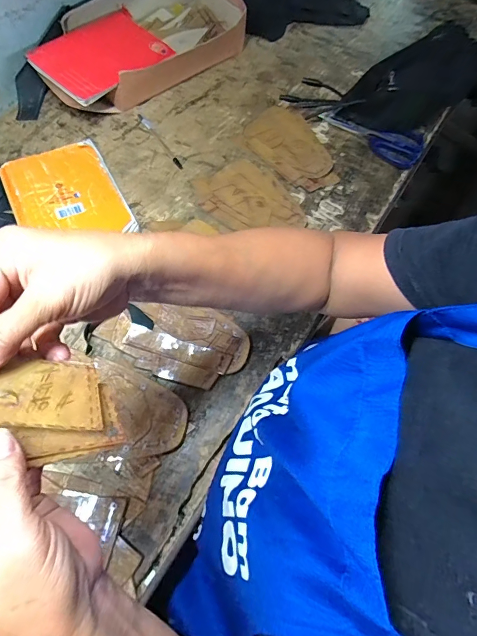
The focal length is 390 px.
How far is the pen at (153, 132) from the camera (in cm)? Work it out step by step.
Edge pixels: (137, 114), (183, 167)
True size parallel to the image plane ≈ 11.4 cm
Size in pixels = √((183 - 137)² + (167 - 114)²) = 70 px
Distance from the camera = focal length · true size / size in pixels = 390 · 11.4 / 70 = 63.5 cm
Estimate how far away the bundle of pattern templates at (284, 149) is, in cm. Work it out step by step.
Edge pixels: (258, 116), (328, 185)
True size parallel to the image plane ≈ 16.0 cm
Size in pixels = √((328 - 258)² + (185 - 116)²) = 98 px
Distance from the camera = focal length · true size / size in pixels = 390 · 16.0 / 98 = 63.7 cm
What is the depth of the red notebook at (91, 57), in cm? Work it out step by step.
Edge pixels: (27, 60), (174, 52)
True size parallel to the image plane ≈ 24.1 cm
Size in pixels = √((174 - 27)² + (60 - 52)²) = 147 px
Distance from the camera = focal length · true size / size in pixels = 390 · 24.1 / 147 = 63.9 cm
